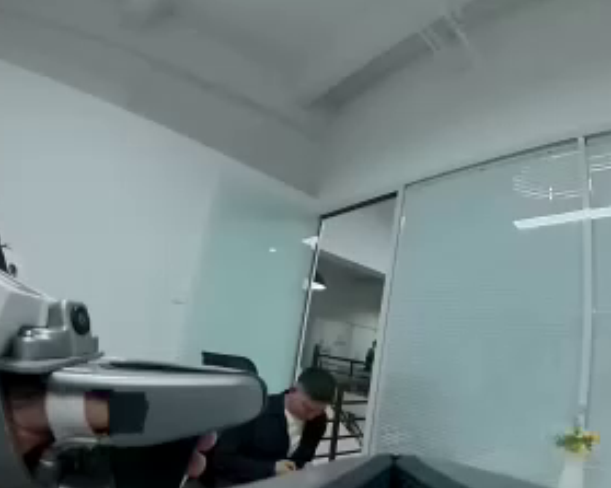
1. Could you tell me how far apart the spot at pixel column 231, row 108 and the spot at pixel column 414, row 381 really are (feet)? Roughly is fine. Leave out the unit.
8
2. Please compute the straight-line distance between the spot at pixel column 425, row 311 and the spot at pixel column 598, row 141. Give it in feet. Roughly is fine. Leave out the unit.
4
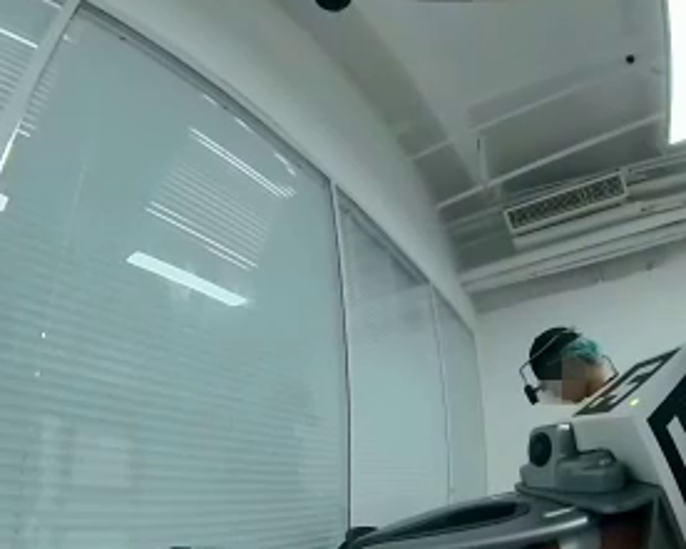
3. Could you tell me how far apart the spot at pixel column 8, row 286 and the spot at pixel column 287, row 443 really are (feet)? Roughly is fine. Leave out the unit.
2
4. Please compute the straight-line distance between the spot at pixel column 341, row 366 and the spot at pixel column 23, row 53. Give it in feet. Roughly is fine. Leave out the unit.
4
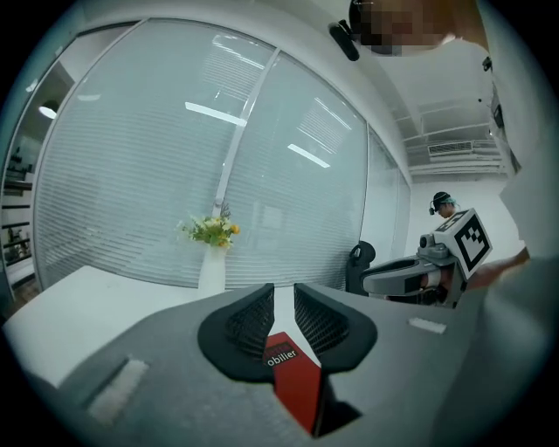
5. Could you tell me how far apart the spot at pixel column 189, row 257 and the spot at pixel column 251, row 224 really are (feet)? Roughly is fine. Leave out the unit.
1
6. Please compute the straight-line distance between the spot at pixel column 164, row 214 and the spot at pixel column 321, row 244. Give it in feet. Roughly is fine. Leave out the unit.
3
